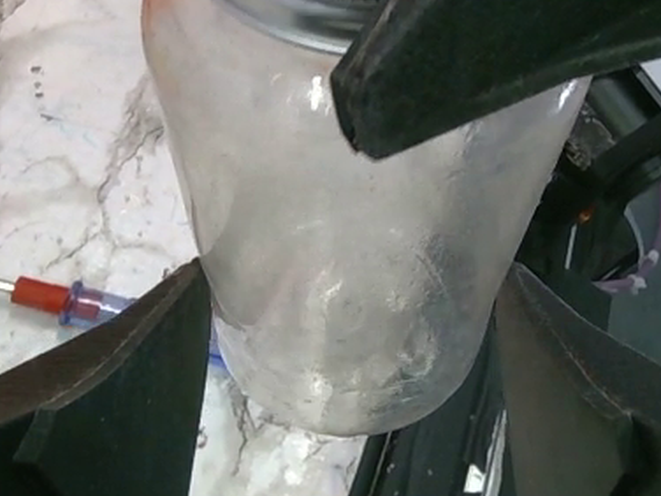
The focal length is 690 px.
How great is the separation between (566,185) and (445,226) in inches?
15.11

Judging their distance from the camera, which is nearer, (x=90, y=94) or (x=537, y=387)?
(x=537, y=387)

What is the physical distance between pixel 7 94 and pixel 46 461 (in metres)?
0.388

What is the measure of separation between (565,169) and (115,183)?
0.283 metres

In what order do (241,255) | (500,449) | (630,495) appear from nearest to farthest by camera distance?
(630,495), (241,255), (500,449)

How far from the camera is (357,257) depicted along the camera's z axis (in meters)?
0.105

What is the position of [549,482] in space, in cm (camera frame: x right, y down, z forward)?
(3.2, 3.4, 10.1)

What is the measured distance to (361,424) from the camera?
0.150 m

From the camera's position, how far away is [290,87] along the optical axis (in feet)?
0.276

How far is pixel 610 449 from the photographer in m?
0.074

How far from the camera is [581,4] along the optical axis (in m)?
0.071

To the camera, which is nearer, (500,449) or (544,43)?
(544,43)

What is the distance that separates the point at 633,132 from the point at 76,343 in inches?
14.28

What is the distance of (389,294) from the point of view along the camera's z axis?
0.369ft

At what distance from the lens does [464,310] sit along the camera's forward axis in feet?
0.404

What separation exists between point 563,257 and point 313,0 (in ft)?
1.516

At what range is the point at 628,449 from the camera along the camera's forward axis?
6.8 cm

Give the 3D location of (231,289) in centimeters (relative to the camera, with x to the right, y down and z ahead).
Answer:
(-1.7, 0.7, 12.5)

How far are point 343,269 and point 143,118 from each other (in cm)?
36.0

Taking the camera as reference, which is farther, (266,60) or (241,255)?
(241,255)

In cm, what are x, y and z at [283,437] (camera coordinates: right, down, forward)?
(-2.4, 10.0, 38.0)

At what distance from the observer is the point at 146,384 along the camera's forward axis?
0.107m

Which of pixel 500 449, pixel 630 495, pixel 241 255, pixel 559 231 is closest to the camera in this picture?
pixel 630 495
